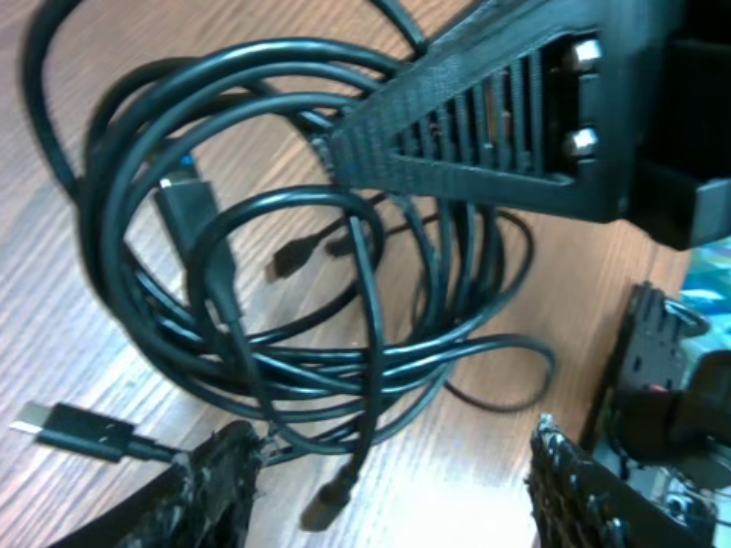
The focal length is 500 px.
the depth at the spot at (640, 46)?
10.6 cm.
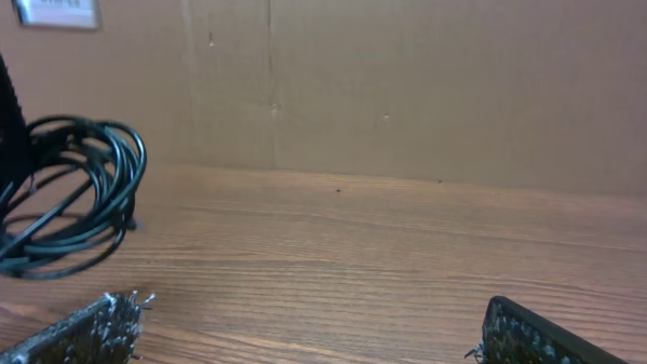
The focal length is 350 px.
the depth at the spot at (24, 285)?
36.0 cm.
